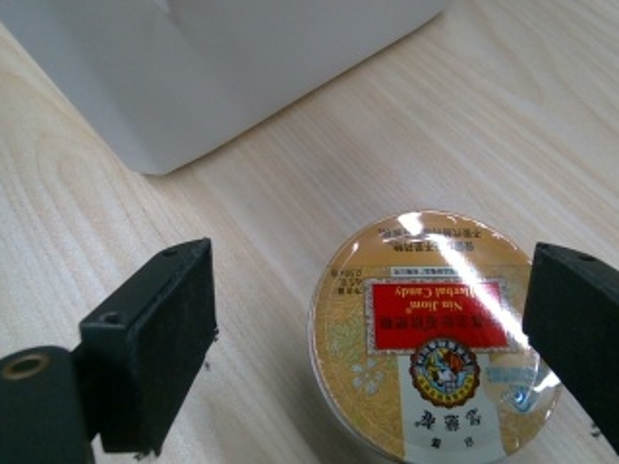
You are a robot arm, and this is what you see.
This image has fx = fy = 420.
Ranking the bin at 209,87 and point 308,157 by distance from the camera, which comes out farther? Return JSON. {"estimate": "point 308,157"}
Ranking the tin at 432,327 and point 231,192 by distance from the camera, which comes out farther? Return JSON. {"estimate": "point 231,192"}
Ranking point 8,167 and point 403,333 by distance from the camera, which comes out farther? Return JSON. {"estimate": "point 8,167"}
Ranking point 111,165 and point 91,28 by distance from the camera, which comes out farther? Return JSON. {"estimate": "point 111,165"}
